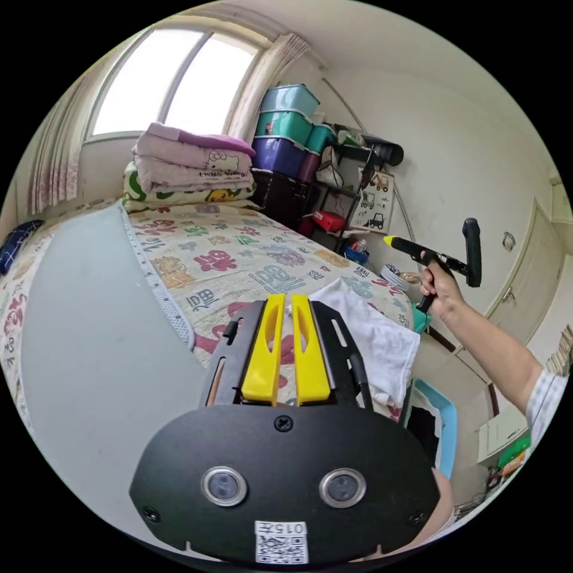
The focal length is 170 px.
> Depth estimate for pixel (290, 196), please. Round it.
approx. 261 centimeters
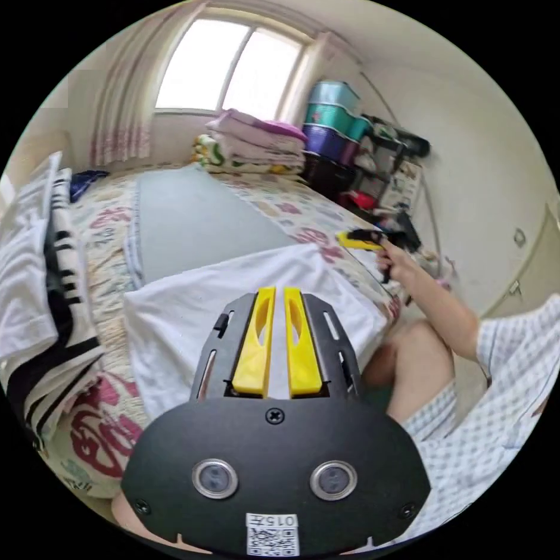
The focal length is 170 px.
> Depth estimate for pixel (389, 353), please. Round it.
approx. 67 centimeters
